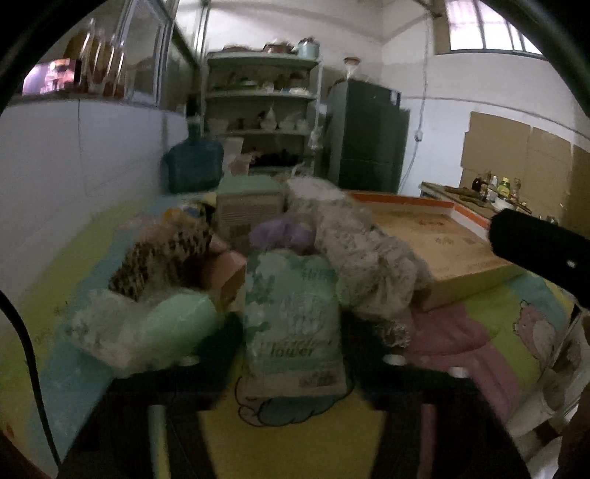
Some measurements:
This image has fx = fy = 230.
What's the camera's distance to the point at [468, 219]?
A) 361 millimeters
B) 1655 millimeters
C) 773 millimeters
A) 361 millimeters
What's nearer the camera in this picture, the green-and-white tissue pack at pixel [295, 295] or the shelf rack at pixel [262, 111]?
A) the green-and-white tissue pack
B) the shelf rack
A) the green-and-white tissue pack
What is the depth value of the pale green roll at pixel [177, 324]?
A) 165 millimeters
B) 105 millimeters
C) 260 millimeters
B) 105 millimeters
Checking: how far is the dark fridge at pixel [365, 136] from my camera right now?
A) 12889 millimeters
B) 1727 millimeters
C) 3375 millimeters
D) 6595 millimeters
B) 1727 millimeters
Checking: how far is the point at [249, 405] from my camera right now?
A) 320 millimeters
B) 184 millimeters
C) 105 millimeters
C) 105 millimeters
